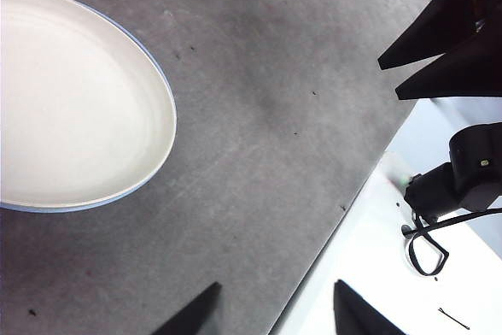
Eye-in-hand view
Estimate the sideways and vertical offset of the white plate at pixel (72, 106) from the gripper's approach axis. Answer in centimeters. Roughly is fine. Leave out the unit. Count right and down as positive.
[-17, -3]

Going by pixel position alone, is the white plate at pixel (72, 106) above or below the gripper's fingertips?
above

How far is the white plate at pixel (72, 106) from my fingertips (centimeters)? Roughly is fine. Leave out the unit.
28

